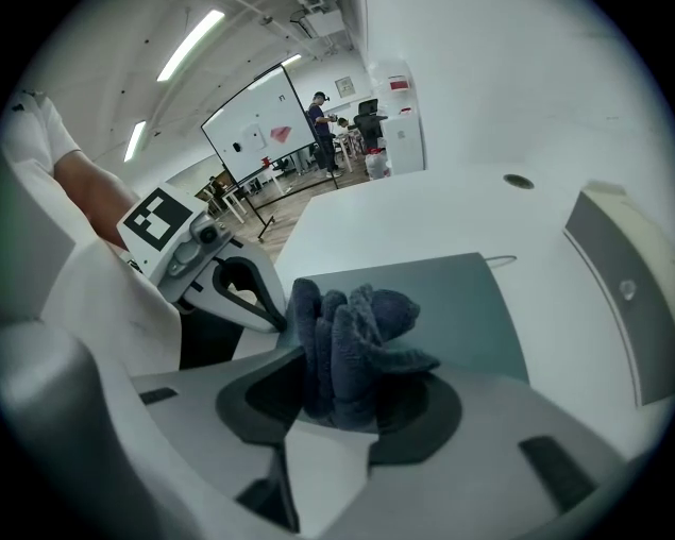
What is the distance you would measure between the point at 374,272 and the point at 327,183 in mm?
2895

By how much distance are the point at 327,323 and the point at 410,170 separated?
1.524 m

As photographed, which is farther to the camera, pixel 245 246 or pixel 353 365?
pixel 245 246

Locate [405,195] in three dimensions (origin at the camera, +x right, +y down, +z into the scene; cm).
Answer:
(12.7, -14.0, 26.9)

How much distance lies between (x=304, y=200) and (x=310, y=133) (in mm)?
1208

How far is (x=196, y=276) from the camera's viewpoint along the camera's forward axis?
0.128 metres

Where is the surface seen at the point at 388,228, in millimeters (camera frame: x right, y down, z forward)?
(75, -62, 225)

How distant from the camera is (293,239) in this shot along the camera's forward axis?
299 millimetres

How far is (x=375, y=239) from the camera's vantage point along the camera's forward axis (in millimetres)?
219

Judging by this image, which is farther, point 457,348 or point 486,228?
point 486,228

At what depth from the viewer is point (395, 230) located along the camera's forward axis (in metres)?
0.217

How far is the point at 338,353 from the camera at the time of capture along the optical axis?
7.3 cm

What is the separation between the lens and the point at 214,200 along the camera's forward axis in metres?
3.447

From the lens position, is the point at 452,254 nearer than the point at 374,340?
No

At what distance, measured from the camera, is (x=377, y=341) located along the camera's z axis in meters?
0.076

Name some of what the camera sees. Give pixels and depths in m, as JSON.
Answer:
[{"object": "grey notebook", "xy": [466, 306], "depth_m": 0.112}, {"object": "bunched dark cloth", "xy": [354, 338], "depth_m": 0.074}]

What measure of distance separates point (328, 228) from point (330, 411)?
0.259 metres

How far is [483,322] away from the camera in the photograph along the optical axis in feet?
0.323
